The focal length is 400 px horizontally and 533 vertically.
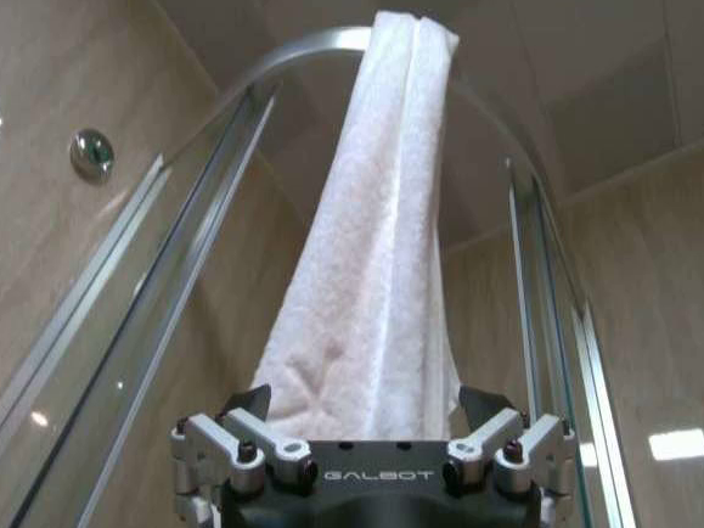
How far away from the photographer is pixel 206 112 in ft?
3.24

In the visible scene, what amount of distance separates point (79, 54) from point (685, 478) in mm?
1577

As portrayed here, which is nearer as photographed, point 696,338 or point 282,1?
point 696,338

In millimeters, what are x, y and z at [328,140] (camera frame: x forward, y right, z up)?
(1349, -78, 315)

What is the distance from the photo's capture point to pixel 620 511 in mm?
811

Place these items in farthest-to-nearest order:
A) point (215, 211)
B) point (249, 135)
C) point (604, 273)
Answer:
point (604, 273), point (249, 135), point (215, 211)

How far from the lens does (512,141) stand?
814 millimetres

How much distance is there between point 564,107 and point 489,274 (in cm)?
44.2

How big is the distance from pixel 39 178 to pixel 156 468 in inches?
22.09

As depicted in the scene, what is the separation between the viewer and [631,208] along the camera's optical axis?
1.17 metres

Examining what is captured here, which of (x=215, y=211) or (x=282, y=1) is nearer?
(x=215, y=211)

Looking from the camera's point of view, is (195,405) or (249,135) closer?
(249,135)

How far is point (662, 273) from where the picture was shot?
40.97 inches

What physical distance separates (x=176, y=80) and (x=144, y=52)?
10.4 centimetres

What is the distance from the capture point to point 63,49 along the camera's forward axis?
976 mm

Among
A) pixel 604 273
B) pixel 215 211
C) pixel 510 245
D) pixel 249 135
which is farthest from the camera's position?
pixel 510 245

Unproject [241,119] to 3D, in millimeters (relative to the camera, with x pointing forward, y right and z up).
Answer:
(824, -230, 225)

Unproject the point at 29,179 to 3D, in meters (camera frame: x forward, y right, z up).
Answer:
(0.851, -0.703, 0.138)

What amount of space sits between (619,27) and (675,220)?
0.42 meters

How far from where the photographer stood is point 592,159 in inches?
47.71

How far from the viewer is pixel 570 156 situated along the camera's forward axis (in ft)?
4.00

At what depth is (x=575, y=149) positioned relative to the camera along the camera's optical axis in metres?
1.20

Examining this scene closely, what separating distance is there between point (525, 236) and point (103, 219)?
963mm
